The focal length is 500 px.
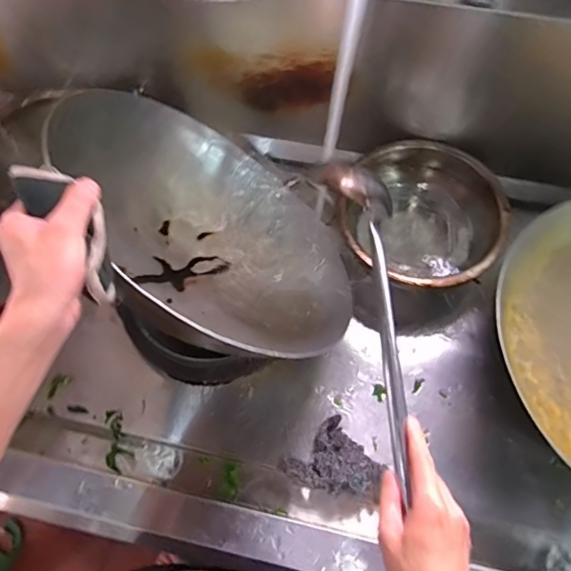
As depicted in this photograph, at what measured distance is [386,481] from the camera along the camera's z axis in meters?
0.52

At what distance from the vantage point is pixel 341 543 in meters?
0.71

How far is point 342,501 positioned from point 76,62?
3.137 feet

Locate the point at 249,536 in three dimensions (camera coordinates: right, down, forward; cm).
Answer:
(-5.1, 35.8, 71.9)

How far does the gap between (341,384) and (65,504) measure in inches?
17.80

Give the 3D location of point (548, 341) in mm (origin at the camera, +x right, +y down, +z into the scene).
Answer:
(405, 87, 760)

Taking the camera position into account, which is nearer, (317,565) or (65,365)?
(317,565)

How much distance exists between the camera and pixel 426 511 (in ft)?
1.52

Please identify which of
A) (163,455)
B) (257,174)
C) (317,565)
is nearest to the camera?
(317,565)

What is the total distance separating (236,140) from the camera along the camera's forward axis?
3.405ft

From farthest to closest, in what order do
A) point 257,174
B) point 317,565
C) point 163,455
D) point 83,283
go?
point 257,174
point 163,455
point 317,565
point 83,283

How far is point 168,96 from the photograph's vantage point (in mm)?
992

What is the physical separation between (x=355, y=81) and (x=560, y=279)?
50.4cm

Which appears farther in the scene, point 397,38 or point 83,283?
point 397,38

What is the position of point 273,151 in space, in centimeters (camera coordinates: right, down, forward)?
(-2.3, -27.3, 102.0)

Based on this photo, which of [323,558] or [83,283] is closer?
[83,283]

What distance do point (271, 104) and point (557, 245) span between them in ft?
1.86

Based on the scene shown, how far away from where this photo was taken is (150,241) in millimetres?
824

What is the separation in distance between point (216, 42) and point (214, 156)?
21.0 cm

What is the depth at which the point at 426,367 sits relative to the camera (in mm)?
861

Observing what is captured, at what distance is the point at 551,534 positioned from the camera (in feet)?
2.47

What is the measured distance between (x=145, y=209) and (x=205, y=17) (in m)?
0.34

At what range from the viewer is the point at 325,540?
71.2 centimetres
